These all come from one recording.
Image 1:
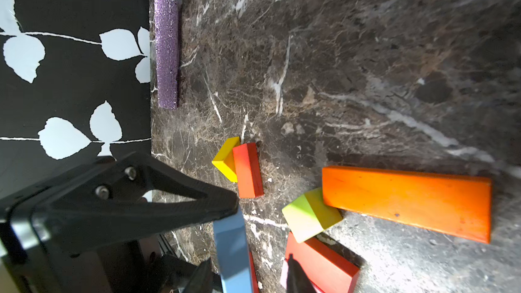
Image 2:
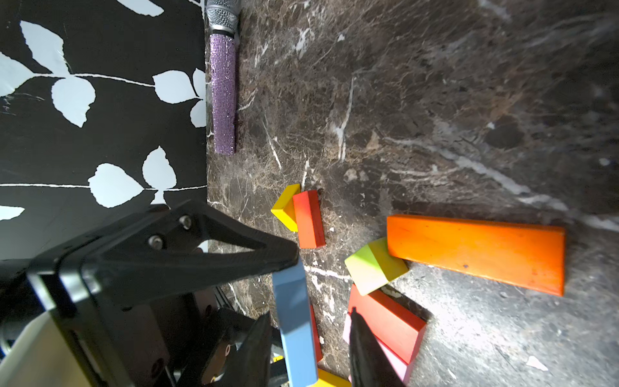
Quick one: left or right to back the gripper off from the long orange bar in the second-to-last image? left
